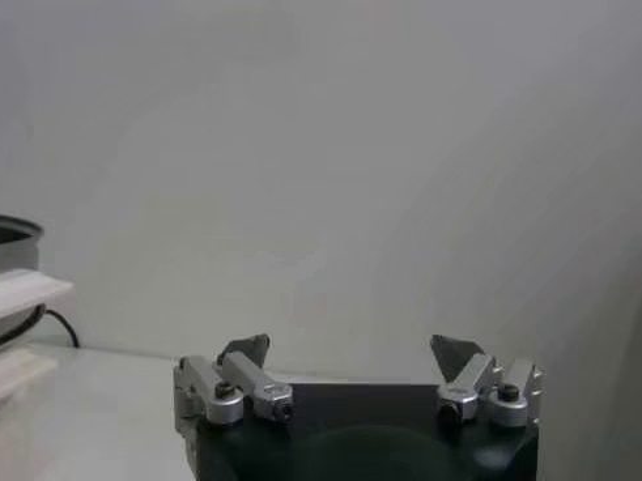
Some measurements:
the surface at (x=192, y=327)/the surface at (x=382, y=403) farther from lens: the surface at (x=192, y=327)
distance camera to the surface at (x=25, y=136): 63.8 cm
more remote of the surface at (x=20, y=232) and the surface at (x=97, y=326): the surface at (x=97, y=326)
